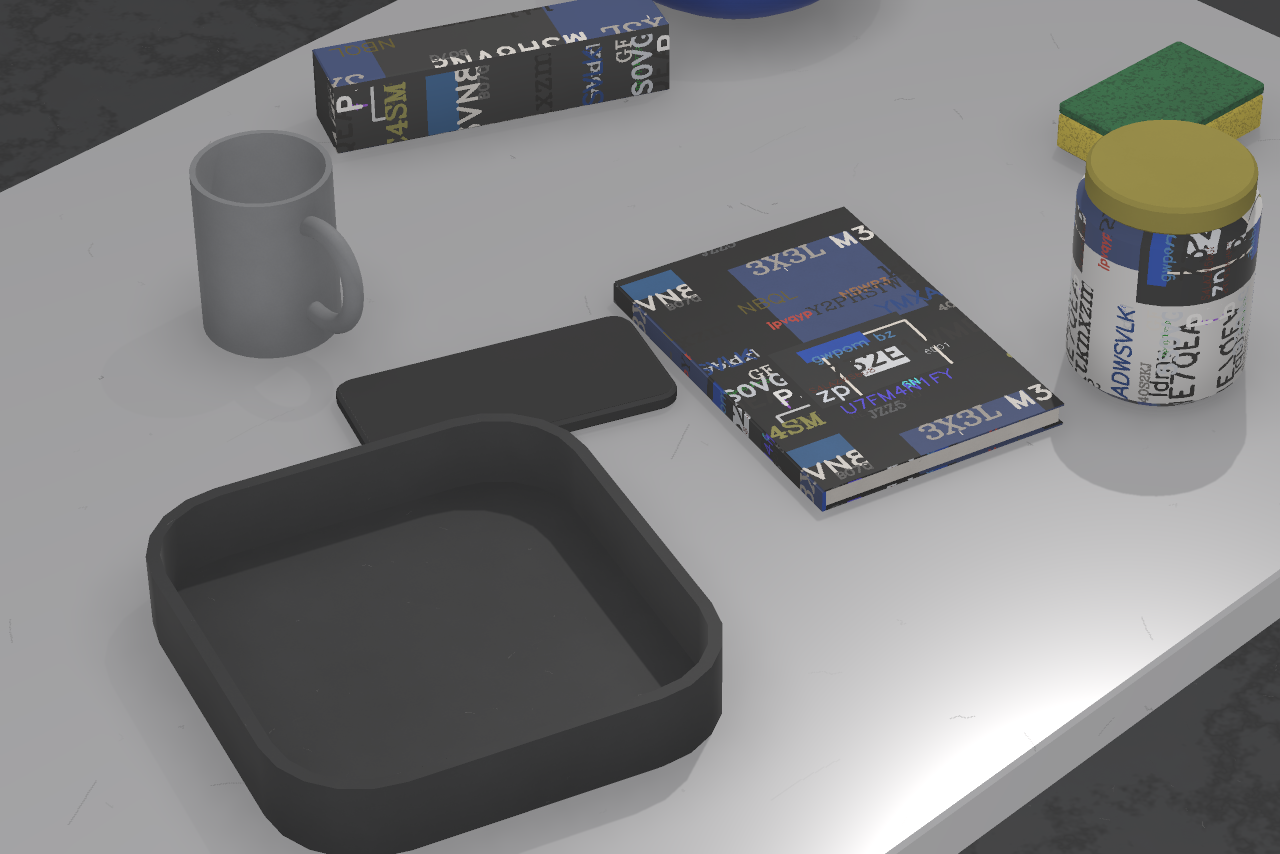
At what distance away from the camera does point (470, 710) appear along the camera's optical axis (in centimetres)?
163.1

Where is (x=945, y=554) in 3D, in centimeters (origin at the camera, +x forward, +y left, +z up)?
(171.9, -13.7, -5.7)

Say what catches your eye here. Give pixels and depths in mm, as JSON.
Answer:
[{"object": "phone", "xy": [517, 382], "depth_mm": 1813}, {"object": "jar", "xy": [1163, 262], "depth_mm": 1752}]

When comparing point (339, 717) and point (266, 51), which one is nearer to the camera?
point (339, 717)

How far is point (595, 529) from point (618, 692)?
0.109 meters

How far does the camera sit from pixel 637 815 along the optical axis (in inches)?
62.28

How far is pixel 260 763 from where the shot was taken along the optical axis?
1565mm

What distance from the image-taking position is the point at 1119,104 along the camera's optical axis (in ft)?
6.471

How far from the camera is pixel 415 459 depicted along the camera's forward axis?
173.6 centimetres

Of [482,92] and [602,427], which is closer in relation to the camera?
[602,427]

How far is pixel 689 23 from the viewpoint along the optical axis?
2.095 metres

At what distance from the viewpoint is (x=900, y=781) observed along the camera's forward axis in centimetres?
159.7

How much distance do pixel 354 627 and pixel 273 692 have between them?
0.177ft

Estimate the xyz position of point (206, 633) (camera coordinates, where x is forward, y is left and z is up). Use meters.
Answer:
(1.674, 0.190, -0.090)

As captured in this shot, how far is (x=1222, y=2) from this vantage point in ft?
12.356

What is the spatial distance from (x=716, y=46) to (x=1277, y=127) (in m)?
0.305

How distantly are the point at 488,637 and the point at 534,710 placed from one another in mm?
53

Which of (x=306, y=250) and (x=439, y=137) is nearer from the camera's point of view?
(x=306, y=250)
